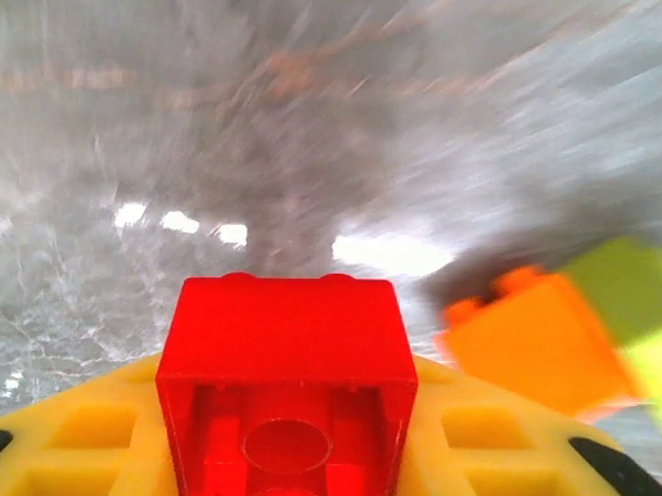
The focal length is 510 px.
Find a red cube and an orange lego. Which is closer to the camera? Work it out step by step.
Red cube: pixel (288, 380), depth ≈ 6.1 cm
Orange lego: pixel (534, 342), depth ≈ 11.3 cm
Comparison: 6.1 < 11.3
Closer: red cube
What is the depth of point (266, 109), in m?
0.116
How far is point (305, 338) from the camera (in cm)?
6.6
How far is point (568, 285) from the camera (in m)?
0.115
